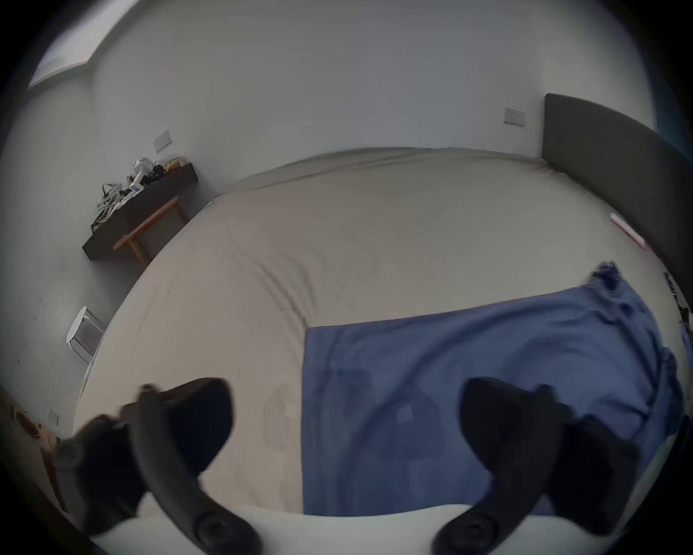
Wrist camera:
Next, the distance between the spot at pixel column 491, row 344 and the spot at pixel column 344, row 306.
A) 37 centimeters
B) 19 centimeters
C) 10 centimeters
D) 5 centimeters
-> B
please estimate depth for the spot at pixel column 234, row 324
A) 42 centimeters
B) 28 centimeters
C) 12 centimeters
D) 18 centimeters
-> B
How far back from the lens is the spot at pixel column 326, row 209?
A) 50 centimeters
B) 72 centimeters
-> A
Let me check the distance from the spot at pixel column 233, row 437 to the spot at pixel column 465, row 258.
A) 21 centimeters
B) 11 centimeters
C) 77 centimeters
D) 40 centimeters
-> D
Which one is more in the foreground, the spot at pixel column 491, row 344 or the spot at pixel column 344, row 306?
A) the spot at pixel column 491, row 344
B) the spot at pixel column 344, row 306
-> A
distance camera the spot at pixel column 465, row 258
A) 65 centimeters
B) 138 centimeters
C) 30 centimeters
D) 295 centimeters
-> C
Between the spot at pixel column 233, row 437 and the spot at pixel column 491, row 250, which is further from where the shot was taken?
A) the spot at pixel column 491, row 250
B) the spot at pixel column 233, row 437
-> A
I'd like to know the distance between the spot at pixel column 234, row 324 and the spot at pixel column 326, row 209.
A) 24 centimeters
B) 16 centimeters
C) 35 centimeters
-> C
